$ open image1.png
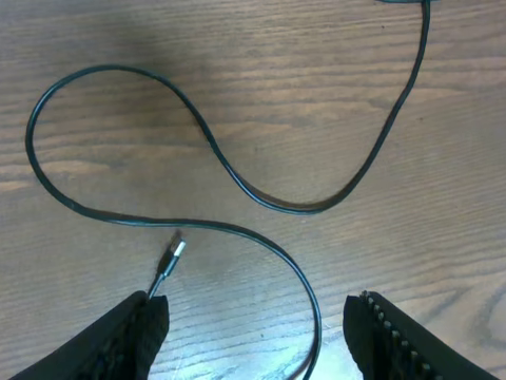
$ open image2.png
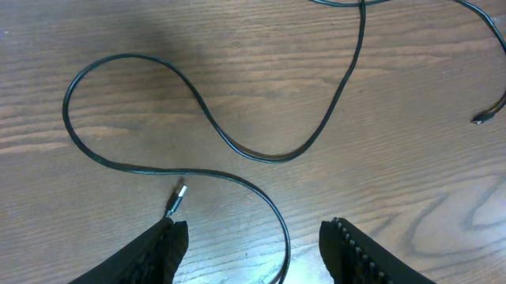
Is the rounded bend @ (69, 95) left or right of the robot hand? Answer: left
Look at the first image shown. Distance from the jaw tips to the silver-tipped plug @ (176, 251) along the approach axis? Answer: 15.4 centimetres
